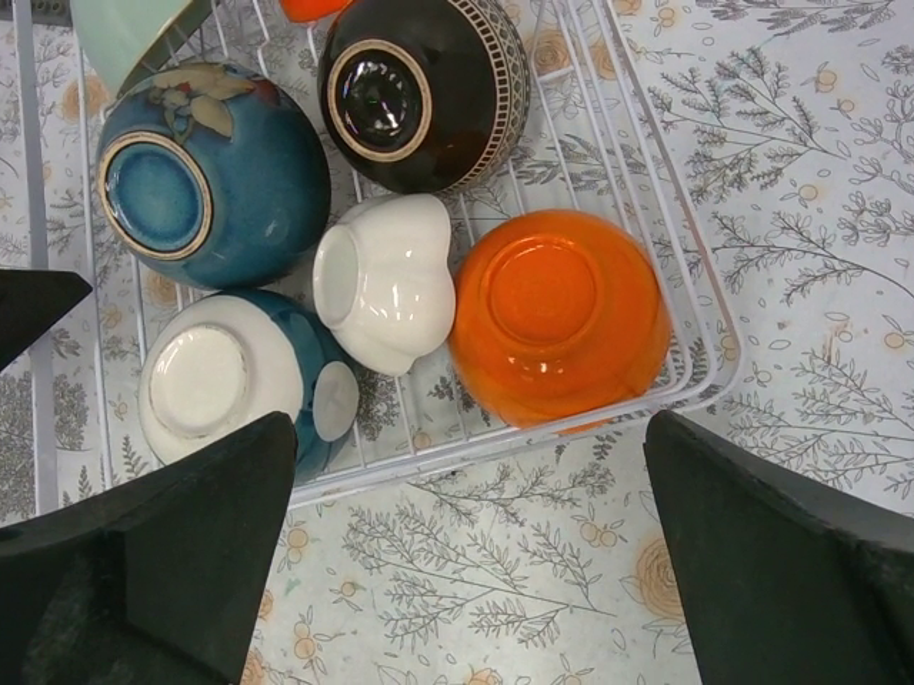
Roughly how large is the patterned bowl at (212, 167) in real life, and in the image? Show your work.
Actual span: about 11.0 cm
Opposite edges: (135, 254), (291, 98)
Span in pixels = sqrt((291 - 135)^2 + (254 - 98)^2) = 221 px
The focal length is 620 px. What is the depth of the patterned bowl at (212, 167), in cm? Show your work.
Depth = focal length * actual span / span in pixels = 620 * 11.0 / 221 = 30.9 cm
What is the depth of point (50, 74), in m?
0.487
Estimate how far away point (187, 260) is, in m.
0.302
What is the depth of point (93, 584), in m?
0.072
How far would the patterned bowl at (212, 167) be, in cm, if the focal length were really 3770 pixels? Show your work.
Depth = focal length * actual span / span in pixels = 3770 * 11.0 / 221 = 187.6 cm
